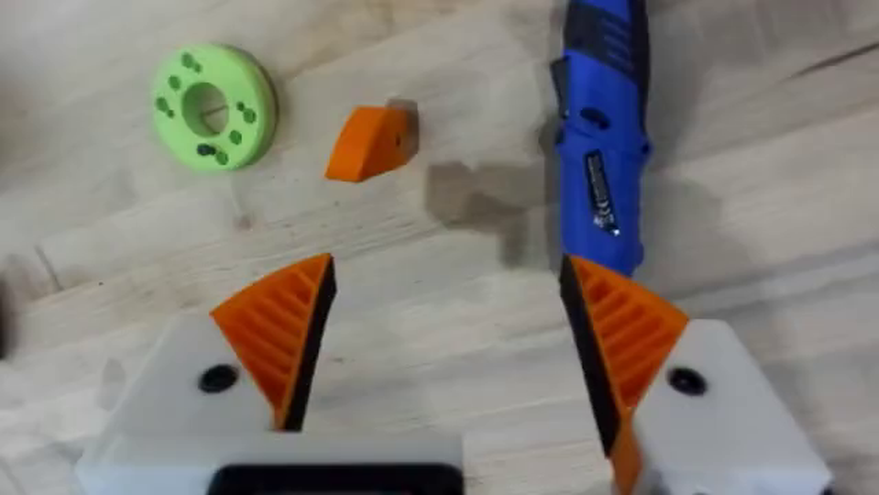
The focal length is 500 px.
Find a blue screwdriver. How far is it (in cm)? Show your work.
Position in the image: (600, 131)
Endpoints: (557, 138), (647, 137)
Size in the image = sqrt((647 - 557)^2 + (138 - 137)^2) = 90 px
True size: about 5.0 cm
Depth = focal length * true size / size in the image = 500 * 5.0 / 90 = 27.8 cm
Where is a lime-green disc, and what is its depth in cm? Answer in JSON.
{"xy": [213, 107], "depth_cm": 37.4}
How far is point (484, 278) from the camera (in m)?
0.363
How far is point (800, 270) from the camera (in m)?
0.319
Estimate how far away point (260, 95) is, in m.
0.346
